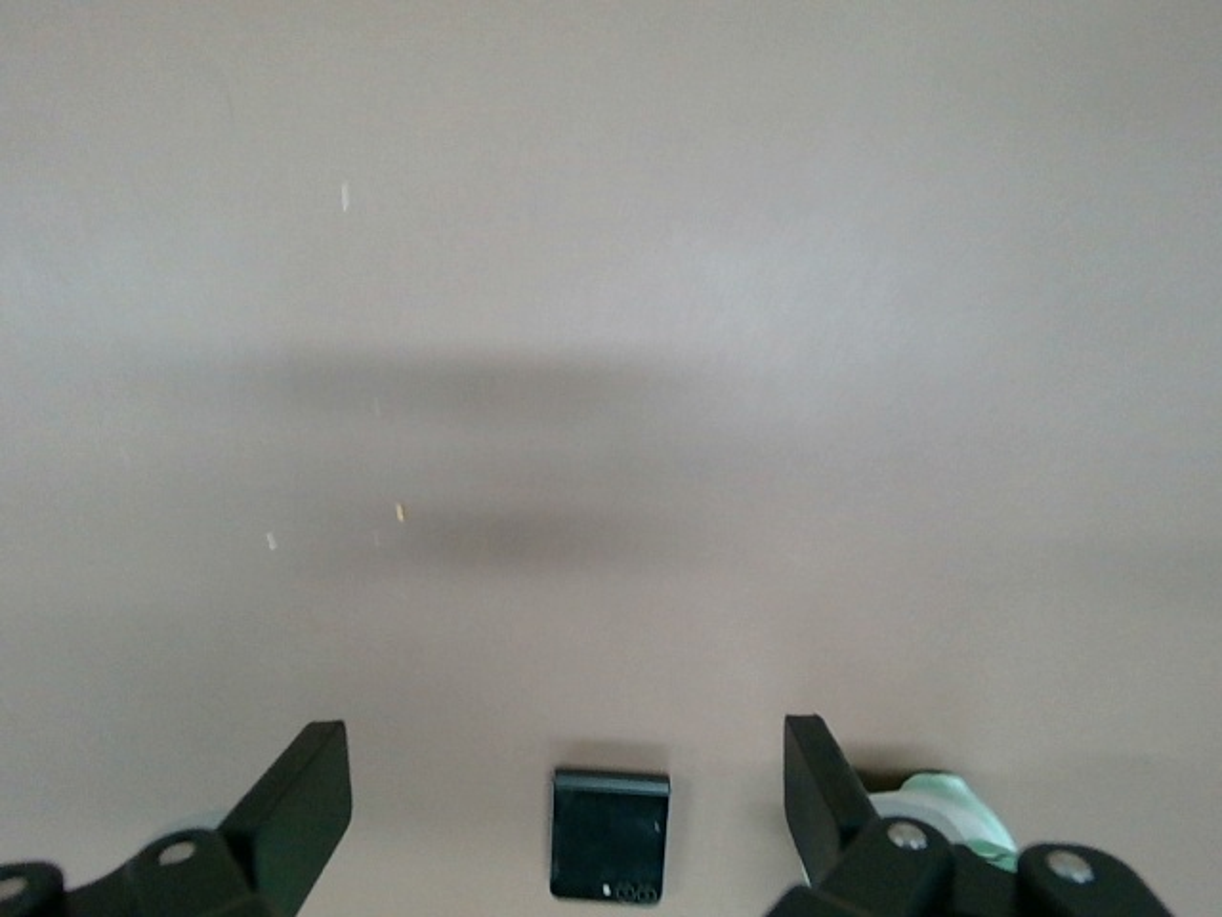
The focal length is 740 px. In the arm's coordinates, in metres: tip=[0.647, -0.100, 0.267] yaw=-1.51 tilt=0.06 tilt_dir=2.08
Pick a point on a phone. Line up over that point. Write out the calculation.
Phone: at (613, 835)
Where the gripper would land: (615, 501)
Offset right in the image ≈ -0.003 m
Offset up in the image ≈ -0.207 m
Image right, in the arm's axes = (cos(yaw), sin(yaw)) = (cos(-1.51), sin(-1.51)) = (0.061, -0.998)
Image up, in the arm's axes = (-sin(yaw), cos(yaw)) = (0.998, 0.061)
Move = offset right × image right + offset up × image up = -0.003 × (0.061, -0.998) + (-0.207) × (0.998, 0.061) = (-0.207, -0.010) m
Target = tip + move = (0.647, -0.100) + (-0.207, -0.010) = (0.440, -0.110) m
Distance to move = √((-0.207)² + (-0.010)²) = 0.207 m
Lined up before moving (within 0.02 m)? 0.207 ≥ 0.02, so no
